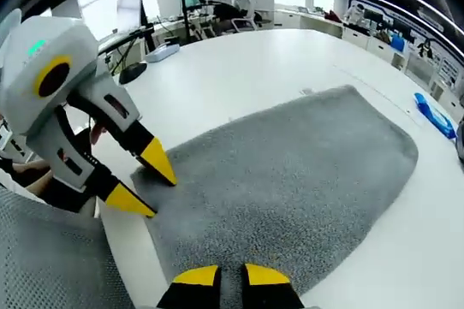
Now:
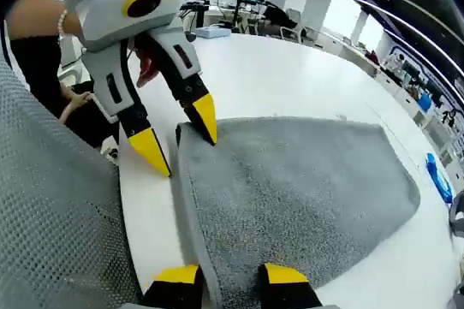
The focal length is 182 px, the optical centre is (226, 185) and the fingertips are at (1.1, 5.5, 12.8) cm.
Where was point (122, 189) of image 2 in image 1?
[110, 242]
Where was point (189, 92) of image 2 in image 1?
[134, 143]
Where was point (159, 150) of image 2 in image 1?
[137, 199]
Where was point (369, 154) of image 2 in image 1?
[345, 121]
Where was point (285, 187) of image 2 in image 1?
[244, 200]
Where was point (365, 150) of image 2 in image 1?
[339, 118]
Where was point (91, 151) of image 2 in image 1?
[75, 218]
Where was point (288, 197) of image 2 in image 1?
[246, 210]
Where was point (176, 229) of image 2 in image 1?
[159, 266]
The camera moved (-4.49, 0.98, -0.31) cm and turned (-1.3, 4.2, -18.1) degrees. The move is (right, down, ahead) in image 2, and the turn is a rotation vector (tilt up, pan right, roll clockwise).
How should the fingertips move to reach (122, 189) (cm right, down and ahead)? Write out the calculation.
Same point in image 1: (110, 242)
Lens distortion: too large to triangulate
Depth by eye ≈ 14.4 cm
Right of the camera ≈ -9.3 cm
Down from the camera ≈ 0.3 cm
Offset = (right, down, depth) - fingertips = (-9.3, 0.3, 14.4) - (1.1, 5.5, 12.8) = (-10.4, -5.2, 1.6) cm
Is that point where the fingertips would close? no
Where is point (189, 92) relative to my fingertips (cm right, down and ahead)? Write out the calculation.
Same point in image 1: (134, 143)
Lens distortion: too large to triangulate
Depth by eye ≈ 13.7 cm
Right of the camera ≈ -3.1 cm
Down from the camera ≈ -7.9 cm
Offset = (right, down, depth) - fingertips = (-3.1, -7.9, 13.7) - (1.1, 5.5, 12.8) = (-4.2, -13.4, 0.9) cm
Is that point where the fingertips would close? no
